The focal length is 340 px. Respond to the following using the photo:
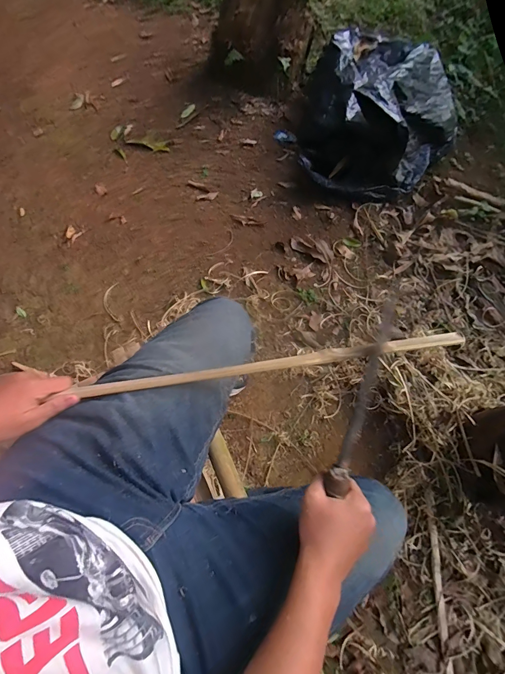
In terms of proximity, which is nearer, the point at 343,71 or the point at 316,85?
the point at 343,71

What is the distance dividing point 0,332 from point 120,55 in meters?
1.729

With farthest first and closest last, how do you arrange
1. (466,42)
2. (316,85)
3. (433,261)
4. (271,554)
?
(466,42) → (316,85) → (433,261) → (271,554)

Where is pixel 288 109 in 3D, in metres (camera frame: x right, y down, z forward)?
(0.176, -1.112, 1.646)

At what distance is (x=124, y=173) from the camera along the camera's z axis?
1.479m

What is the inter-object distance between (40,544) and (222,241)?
1.182 metres

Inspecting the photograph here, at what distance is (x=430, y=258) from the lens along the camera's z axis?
1293 mm

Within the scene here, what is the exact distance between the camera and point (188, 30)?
2035mm

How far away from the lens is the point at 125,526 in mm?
363

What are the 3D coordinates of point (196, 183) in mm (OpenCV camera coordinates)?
(-239, -658, 1444)

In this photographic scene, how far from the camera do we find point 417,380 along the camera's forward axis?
971mm

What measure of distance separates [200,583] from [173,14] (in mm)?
2915

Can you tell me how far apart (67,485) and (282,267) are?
1054mm

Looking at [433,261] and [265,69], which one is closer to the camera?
[433,261]

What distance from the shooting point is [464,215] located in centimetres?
137.1

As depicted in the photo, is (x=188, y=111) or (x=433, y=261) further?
(x=188, y=111)

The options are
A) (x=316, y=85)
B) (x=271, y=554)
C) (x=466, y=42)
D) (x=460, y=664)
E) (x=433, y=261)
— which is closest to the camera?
(x=271, y=554)

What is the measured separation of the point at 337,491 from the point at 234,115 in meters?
1.759

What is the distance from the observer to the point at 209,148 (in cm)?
153.6

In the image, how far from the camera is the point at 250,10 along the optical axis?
4.754 ft

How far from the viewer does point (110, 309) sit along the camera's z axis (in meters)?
1.194

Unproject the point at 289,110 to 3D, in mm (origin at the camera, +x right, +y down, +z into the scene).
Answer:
(181, -1110, 1646)

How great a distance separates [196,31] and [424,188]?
5.611 ft
